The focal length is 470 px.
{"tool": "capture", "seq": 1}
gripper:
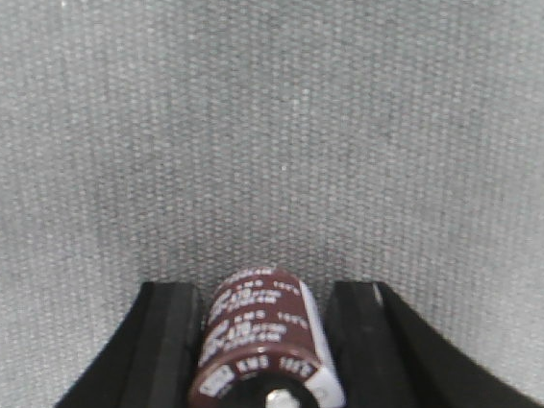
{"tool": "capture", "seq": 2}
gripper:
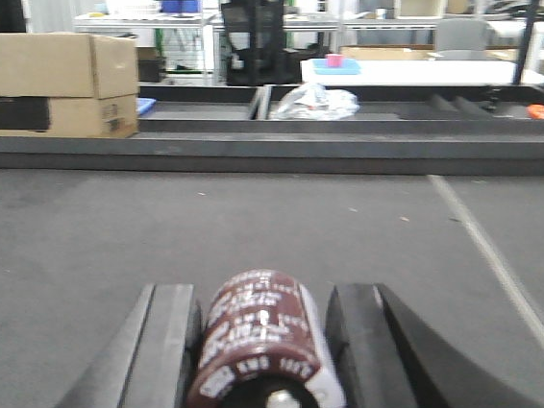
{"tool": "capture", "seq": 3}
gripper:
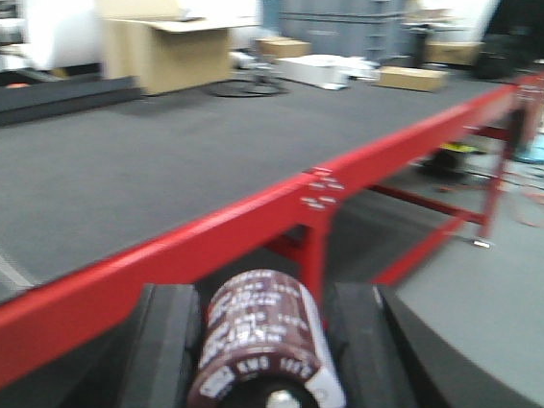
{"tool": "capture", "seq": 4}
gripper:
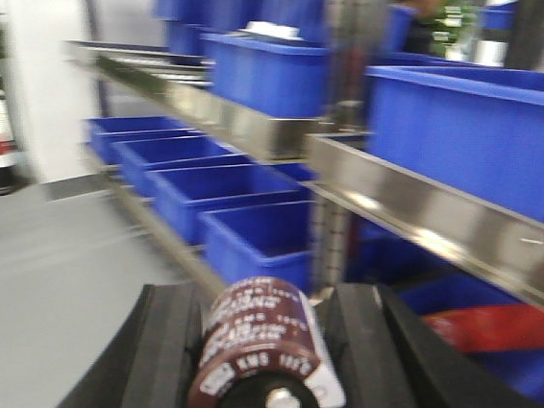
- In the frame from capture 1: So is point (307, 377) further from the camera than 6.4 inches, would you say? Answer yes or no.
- No.
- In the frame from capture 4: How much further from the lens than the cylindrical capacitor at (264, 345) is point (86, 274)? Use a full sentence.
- The depth of point (86, 274) minus the depth of the cylindrical capacitor at (264, 345) comes out to 53.2 inches.
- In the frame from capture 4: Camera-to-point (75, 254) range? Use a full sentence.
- The camera is separated from point (75, 254) by 61.3 inches.
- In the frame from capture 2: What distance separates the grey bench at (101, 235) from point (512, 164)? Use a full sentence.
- The distance separating the grey bench at (101, 235) and point (512, 164) is roughly 31.9 inches.
